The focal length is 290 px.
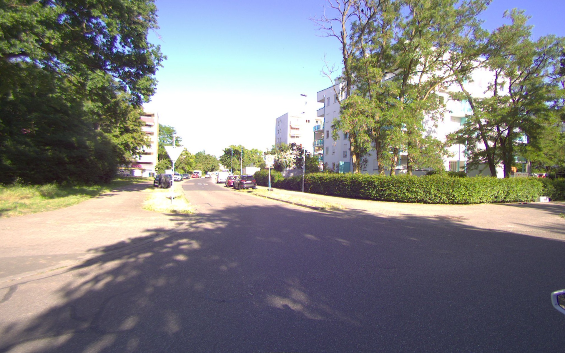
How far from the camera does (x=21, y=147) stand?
21.0 meters

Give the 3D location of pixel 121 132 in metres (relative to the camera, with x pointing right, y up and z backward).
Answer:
(-25.71, 7.01, -45.61)

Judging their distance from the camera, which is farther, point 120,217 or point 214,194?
point 214,194

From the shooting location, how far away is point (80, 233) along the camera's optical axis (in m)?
7.23

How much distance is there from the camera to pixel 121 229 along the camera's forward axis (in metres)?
7.90

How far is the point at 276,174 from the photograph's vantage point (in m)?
34.5

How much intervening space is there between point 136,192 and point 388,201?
1598 centimetres

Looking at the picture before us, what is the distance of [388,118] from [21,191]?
21.5 m

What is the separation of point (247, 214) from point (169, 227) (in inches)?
127

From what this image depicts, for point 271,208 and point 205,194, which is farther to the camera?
point 205,194

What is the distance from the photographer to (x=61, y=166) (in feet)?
74.3

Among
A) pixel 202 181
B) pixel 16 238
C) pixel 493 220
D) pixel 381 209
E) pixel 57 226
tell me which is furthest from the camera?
pixel 202 181

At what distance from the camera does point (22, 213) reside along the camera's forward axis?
9397 mm

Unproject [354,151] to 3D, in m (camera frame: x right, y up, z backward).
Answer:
(6.08, 2.31, -25.26)

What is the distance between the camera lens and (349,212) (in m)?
13.1

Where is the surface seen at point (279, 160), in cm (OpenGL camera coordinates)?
(-83, 307, -5195)

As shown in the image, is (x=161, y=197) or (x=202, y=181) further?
(x=202, y=181)

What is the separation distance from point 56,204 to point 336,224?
34.7 feet

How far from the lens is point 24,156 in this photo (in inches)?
813

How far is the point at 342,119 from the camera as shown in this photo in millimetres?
21277

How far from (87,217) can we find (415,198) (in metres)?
16.4

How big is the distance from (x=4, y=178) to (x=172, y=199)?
13.7 meters

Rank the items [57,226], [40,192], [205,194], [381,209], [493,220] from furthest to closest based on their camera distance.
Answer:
1. [205,194]
2. [40,192]
3. [381,209]
4. [493,220]
5. [57,226]
